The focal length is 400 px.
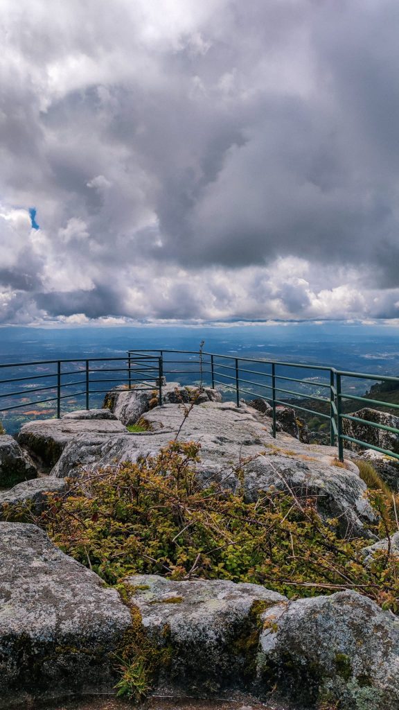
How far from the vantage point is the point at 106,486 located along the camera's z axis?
3.12m

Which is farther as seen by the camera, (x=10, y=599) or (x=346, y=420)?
(x=346, y=420)

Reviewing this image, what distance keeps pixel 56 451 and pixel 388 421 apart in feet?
25.9

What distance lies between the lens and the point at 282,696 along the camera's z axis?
4.67ft

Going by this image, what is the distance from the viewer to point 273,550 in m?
2.48

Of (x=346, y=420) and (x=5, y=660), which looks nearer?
(x=5, y=660)

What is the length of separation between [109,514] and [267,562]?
4.10 ft

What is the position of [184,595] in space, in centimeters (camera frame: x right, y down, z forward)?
(-7, 113, 188)

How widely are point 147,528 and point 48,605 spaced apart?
118 centimetres

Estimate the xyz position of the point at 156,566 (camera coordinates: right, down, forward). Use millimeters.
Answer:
(-269, 1313, 2496)

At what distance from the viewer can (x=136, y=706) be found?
1.41 meters

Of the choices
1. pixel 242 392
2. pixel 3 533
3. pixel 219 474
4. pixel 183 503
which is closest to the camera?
pixel 3 533

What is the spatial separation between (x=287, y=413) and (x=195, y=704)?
11.0 m

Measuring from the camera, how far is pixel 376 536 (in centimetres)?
342

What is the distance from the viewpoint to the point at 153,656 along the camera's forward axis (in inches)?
59.6

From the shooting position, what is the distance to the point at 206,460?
393 centimetres

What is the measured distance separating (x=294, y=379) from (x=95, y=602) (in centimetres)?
557

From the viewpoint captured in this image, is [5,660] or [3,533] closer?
[5,660]

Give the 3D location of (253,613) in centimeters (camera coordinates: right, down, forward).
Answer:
(22, 105, 163)

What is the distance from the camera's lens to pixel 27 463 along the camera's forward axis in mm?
5637

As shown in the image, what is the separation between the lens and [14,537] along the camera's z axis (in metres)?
2.28

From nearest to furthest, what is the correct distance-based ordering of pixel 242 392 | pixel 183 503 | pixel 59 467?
pixel 183 503 → pixel 59 467 → pixel 242 392

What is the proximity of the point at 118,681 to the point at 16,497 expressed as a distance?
2036mm
